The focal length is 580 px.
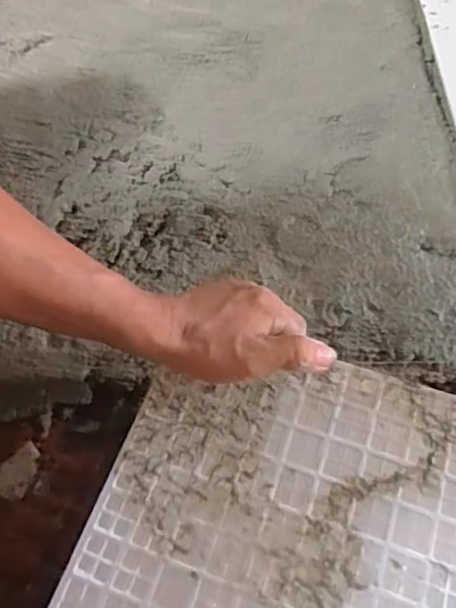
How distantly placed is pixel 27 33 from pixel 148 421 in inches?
24.30

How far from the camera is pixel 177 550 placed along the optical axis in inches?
14.48

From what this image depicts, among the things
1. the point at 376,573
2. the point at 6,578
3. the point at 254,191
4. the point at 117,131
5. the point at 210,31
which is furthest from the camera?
the point at 210,31

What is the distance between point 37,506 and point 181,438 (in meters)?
0.15

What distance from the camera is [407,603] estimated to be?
0.34 meters

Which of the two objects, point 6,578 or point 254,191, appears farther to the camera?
point 254,191

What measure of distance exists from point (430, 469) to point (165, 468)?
16.9cm

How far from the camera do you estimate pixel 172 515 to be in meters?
0.38

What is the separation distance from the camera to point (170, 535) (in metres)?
0.37

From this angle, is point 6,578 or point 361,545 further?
point 6,578

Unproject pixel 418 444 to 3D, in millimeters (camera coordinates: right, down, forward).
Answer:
(125, 88, 376)

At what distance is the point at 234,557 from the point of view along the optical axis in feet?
1.19

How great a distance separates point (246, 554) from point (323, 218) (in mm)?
306

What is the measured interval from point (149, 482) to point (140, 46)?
56.8 centimetres

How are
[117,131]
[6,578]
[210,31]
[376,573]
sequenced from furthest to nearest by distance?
1. [210,31]
2. [117,131]
3. [6,578]
4. [376,573]

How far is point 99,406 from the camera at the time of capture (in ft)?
1.64

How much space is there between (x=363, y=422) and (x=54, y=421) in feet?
0.85

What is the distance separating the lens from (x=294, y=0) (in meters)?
0.76

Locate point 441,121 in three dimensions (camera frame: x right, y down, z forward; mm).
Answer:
(239, -204, 606)

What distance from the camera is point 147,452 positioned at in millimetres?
395

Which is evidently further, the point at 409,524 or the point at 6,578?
the point at 6,578

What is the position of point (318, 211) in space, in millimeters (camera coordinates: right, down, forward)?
(90, -92, 552)

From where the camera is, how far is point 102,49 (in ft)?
2.41
